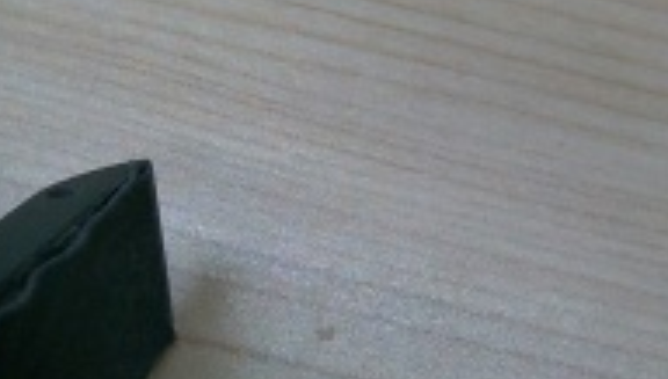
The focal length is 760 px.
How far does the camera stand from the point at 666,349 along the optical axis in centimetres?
8.9

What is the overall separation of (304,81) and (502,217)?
1.40 inches

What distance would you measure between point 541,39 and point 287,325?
0.179 feet

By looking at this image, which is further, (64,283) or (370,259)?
(370,259)

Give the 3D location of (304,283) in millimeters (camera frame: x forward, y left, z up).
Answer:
(100, 3, -12)

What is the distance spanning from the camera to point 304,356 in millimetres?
97

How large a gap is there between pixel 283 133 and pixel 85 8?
4.0 cm

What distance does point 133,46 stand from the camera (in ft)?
0.392

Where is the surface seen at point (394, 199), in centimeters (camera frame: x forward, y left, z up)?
(10.3, -0.9, -0.1)

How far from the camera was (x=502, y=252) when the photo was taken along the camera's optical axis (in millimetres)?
97

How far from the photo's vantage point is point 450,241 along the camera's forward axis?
9.9cm

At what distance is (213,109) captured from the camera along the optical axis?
0.371 feet

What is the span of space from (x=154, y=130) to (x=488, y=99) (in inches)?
1.88

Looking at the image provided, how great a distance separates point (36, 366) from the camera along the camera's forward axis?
0.068m

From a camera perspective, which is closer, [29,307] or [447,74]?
[29,307]

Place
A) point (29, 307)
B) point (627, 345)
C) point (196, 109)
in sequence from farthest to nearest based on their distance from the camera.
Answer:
point (196, 109)
point (627, 345)
point (29, 307)

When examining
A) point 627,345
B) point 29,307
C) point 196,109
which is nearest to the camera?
point 29,307

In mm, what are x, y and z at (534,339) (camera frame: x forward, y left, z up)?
(92, -25, -19)

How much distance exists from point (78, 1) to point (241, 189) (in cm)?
4.4

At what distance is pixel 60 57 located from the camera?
0.396 feet

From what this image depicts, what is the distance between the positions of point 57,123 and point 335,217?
0.143 feet

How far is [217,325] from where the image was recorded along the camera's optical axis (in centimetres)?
10.0

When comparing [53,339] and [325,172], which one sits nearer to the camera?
[53,339]
